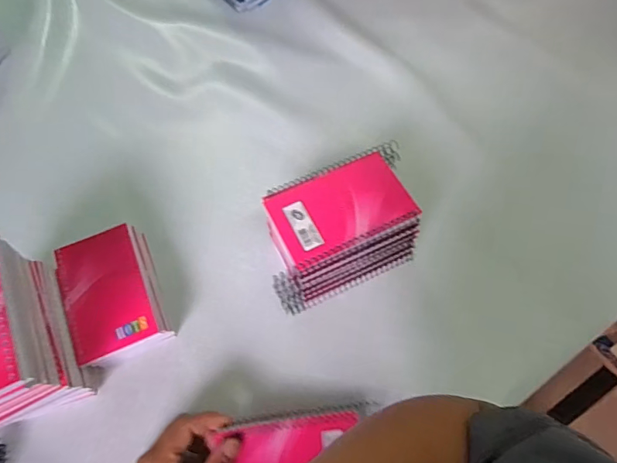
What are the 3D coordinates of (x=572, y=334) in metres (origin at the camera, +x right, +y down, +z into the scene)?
(0.256, 0.100, 0.446)

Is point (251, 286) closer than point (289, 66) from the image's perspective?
Yes

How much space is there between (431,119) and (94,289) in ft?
1.416

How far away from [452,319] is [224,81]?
1.382 ft

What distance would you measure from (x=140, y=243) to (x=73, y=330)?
0.117m

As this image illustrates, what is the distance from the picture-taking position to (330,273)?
1.403 feet

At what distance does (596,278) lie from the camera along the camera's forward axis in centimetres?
46.1

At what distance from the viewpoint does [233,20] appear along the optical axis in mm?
649

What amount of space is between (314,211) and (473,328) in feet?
0.678

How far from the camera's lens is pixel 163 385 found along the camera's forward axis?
1.411ft

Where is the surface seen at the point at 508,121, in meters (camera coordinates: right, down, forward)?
(0.232, -0.128, 0.529)

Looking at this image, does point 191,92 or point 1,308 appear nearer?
point 1,308

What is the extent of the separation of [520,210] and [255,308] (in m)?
0.309

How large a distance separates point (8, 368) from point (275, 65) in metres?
0.487

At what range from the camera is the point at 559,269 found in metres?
0.466

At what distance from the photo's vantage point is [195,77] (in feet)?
1.959

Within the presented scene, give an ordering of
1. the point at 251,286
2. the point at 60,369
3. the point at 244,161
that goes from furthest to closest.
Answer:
the point at 244,161 > the point at 251,286 > the point at 60,369

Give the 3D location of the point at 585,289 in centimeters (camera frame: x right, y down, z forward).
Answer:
(27.4, 5.8, 45.6)

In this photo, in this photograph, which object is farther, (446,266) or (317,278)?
(446,266)

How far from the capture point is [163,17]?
2.109 ft

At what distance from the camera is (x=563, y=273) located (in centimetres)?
46.4

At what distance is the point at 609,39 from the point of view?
0.609 m

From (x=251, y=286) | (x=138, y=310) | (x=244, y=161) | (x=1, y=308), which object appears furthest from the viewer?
(x=244, y=161)
